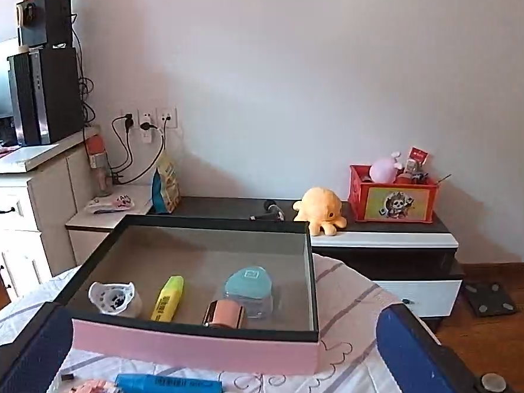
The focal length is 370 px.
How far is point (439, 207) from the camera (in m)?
1.436
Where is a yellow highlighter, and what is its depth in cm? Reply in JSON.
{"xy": [164, 307], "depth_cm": 40.3}
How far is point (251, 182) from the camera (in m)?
1.531
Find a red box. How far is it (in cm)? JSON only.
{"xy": [404, 203], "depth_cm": 124.8}
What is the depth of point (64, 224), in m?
1.301
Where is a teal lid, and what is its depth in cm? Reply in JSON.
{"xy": [250, 283], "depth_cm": 41.1}
